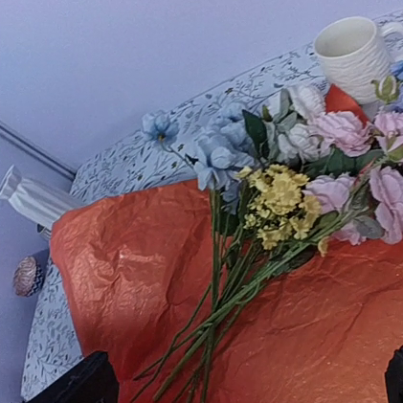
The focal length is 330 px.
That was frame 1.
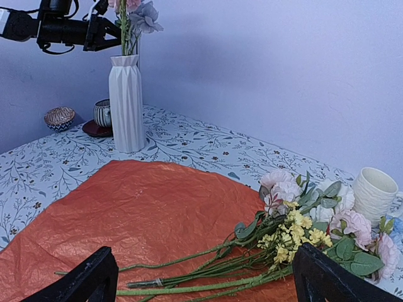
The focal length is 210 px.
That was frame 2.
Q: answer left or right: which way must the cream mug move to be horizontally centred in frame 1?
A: left
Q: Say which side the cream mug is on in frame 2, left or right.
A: right
